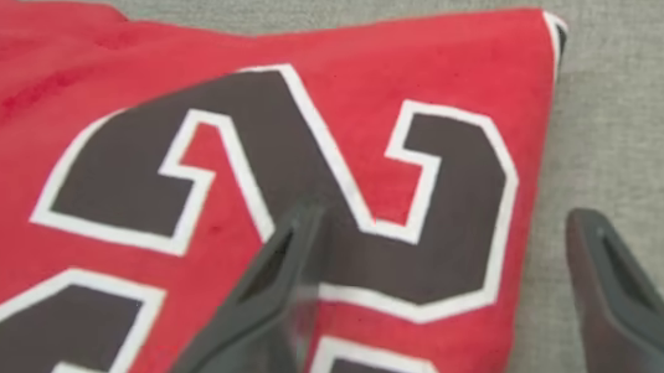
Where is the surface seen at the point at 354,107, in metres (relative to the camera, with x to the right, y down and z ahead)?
(0.004, -0.015, 0.118)

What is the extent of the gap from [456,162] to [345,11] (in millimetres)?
91

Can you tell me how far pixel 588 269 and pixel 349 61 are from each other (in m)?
0.065

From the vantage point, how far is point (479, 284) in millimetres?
96

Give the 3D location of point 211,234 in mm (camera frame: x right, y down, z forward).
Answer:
(-19, 8, 105)

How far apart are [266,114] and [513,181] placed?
0.049m

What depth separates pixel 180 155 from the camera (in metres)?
0.116

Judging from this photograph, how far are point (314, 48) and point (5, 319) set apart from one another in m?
0.075

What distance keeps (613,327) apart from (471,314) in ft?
0.081

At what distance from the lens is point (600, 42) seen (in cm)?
14.3

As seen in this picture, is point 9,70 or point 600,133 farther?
point 9,70

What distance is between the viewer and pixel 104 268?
10.5cm

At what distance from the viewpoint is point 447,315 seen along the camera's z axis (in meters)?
0.093

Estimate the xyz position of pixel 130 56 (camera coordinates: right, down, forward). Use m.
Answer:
(-0.047, -0.031, 0.155)

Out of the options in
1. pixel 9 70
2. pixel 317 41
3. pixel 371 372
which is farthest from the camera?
pixel 9 70

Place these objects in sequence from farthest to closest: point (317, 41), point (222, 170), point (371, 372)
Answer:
1. point (317, 41)
2. point (222, 170)
3. point (371, 372)

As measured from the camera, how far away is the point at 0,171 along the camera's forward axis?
122 millimetres

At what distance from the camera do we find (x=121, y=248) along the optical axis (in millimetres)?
107

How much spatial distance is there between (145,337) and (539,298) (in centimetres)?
6.9

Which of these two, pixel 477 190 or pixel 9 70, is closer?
pixel 477 190

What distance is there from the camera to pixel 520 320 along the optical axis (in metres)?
0.111

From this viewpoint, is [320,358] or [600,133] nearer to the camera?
[320,358]

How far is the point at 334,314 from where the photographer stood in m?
0.094
